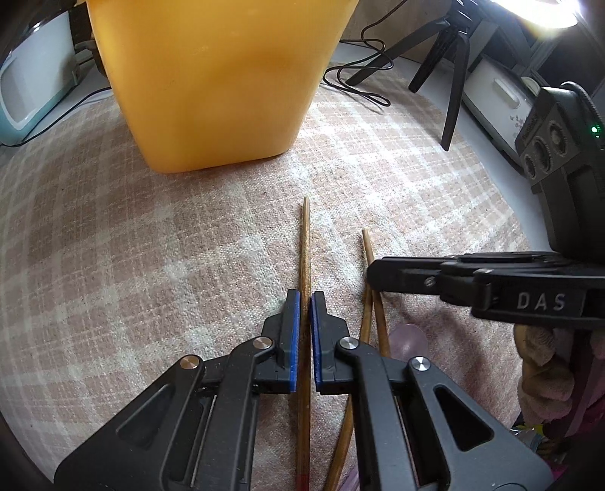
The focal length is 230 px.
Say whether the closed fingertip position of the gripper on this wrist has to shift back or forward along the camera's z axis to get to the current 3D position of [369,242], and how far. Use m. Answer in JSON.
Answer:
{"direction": "forward", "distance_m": 0.022}

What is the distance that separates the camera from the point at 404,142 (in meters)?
0.218

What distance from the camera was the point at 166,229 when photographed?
0.124m

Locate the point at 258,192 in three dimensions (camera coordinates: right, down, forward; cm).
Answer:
(-3.0, -3.1, 14.9)

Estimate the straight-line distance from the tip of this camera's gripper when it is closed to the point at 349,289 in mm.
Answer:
29

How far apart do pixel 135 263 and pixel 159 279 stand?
20 millimetres

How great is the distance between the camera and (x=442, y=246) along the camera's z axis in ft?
0.565

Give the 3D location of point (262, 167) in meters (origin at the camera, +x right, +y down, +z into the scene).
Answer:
(-0.029, -0.051, 0.159)

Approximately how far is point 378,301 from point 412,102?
0.300m

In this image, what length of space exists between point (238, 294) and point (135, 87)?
0.120 meters

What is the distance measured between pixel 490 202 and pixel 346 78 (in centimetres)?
24.9

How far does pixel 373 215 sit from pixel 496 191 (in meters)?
0.245

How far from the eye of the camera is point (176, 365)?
0.062m

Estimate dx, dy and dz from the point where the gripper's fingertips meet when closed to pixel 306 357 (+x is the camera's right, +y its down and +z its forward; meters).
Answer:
(0.002, 0.029, -0.016)

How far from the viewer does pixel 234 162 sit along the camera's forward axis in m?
0.151

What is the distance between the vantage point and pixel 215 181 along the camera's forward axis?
145 mm

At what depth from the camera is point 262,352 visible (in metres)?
0.073

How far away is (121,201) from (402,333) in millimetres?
208

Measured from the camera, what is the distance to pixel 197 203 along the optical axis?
0.136 metres

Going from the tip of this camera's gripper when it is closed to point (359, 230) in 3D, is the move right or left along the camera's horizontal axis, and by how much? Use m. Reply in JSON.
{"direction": "right", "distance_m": 0.038}

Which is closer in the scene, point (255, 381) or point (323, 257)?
point (255, 381)

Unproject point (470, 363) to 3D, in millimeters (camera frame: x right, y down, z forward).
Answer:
(138, 103, 135)

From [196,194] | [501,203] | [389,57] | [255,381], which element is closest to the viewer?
[255,381]

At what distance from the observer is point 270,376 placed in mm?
67

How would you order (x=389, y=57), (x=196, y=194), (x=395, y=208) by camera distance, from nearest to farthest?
(x=196, y=194) → (x=395, y=208) → (x=389, y=57)

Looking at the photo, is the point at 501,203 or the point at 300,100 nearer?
the point at 300,100

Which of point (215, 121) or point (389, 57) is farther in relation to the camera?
point (389, 57)
